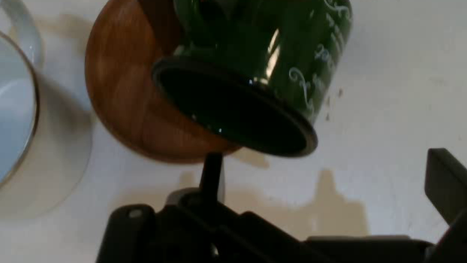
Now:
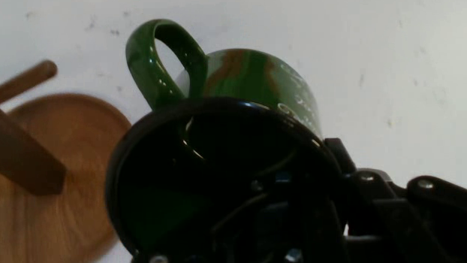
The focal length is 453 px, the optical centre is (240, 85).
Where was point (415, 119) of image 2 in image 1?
out of view
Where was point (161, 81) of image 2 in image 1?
moved
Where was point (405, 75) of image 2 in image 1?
out of view
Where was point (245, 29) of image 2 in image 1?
out of view
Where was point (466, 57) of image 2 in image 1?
out of view
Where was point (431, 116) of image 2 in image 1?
out of view
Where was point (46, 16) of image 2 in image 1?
out of view
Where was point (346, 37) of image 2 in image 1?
out of view
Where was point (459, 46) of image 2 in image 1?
out of view
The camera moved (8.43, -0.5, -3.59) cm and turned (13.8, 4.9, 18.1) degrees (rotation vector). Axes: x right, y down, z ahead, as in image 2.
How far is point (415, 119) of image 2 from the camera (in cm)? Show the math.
Match in image 1: out of view, so can't triangulate
Estimated depth ≈ 37.1 cm
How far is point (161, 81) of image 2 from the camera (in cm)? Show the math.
Match in image 1: it moved, so can't triangulate
Estimated depth ≈ 15.7 cm
